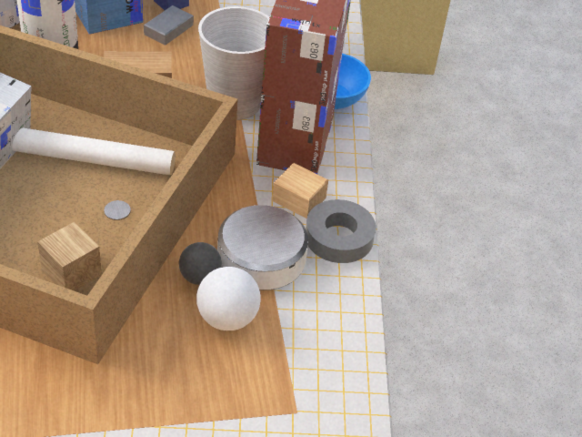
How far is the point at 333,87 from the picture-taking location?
104.3 centimetres

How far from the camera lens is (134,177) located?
3.433ft

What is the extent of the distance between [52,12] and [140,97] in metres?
0.132

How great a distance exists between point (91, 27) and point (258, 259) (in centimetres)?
42.9

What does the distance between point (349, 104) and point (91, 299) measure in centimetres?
41.7

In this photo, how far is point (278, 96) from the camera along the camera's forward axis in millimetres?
1006

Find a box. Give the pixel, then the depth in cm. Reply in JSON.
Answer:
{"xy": [300, 81], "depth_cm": 98.8}

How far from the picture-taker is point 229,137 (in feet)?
3.443

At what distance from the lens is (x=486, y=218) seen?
239.2cm

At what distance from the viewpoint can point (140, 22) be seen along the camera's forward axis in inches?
48.60

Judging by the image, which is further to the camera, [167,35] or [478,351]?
[478,351]

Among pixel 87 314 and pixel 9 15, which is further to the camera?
pixel 9 15

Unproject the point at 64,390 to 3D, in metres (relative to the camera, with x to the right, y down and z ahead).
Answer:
(-0.192, 0.145, 0.865)

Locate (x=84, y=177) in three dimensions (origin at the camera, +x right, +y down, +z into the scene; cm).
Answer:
(-21.0, -4.2, 104.1)

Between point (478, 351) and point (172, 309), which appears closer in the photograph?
point (172, 309)

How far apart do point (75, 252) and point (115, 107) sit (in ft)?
0.749

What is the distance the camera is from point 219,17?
1101 millimetres

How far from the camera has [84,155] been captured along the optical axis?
103.9 cm

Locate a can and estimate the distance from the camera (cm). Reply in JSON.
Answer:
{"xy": [264, 245], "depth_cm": 95.1}
